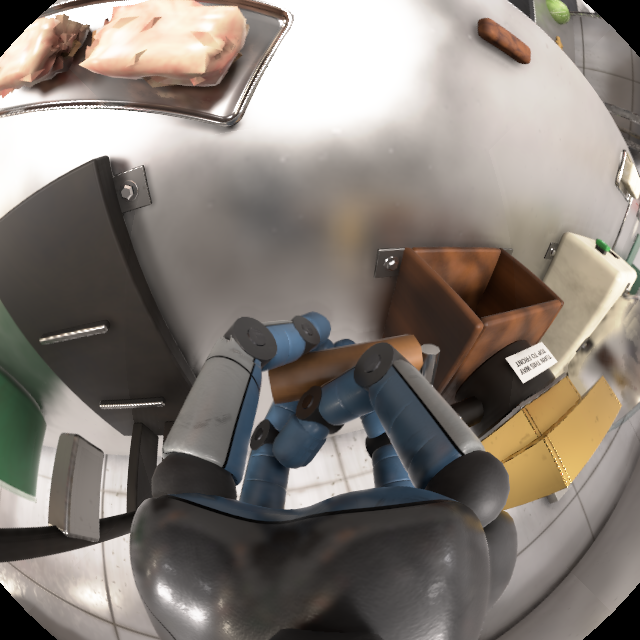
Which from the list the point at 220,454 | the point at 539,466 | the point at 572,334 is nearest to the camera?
the point at 220,454

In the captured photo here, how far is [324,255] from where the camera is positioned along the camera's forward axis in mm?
188

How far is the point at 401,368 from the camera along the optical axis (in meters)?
0.070

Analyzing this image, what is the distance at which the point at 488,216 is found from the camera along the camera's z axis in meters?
0.192

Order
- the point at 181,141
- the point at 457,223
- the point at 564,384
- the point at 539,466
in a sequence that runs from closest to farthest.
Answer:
the point at 539,466 → the point at 181,141 → the point at 564,384 → the point at 457,223

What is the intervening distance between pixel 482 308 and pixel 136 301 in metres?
0.355

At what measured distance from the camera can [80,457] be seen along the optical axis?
4.13 inches

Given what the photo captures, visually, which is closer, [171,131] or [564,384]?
[171,131]

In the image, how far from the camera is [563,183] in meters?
0.171

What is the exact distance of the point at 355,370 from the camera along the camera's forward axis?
3.40 inches

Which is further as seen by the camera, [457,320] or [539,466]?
[457,320]

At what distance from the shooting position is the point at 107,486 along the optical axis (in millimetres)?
314

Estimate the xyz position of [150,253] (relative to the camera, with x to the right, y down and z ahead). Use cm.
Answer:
(-12.3, -4.8, 14.8)

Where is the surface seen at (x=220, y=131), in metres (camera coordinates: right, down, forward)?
(-0.059, -0.111, 0.110)

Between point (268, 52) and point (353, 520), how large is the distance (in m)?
0.184

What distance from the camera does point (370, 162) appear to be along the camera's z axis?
14.4 centimetres

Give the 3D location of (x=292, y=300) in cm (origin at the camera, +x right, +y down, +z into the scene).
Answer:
(-2.3, -1.7, 21.0)

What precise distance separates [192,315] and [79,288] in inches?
4.02

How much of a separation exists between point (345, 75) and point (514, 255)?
0.273m

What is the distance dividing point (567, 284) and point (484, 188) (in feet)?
0.765

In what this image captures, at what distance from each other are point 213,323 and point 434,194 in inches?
8.50

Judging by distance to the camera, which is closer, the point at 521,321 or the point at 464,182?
the point at 521,321

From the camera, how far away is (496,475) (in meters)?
0.032
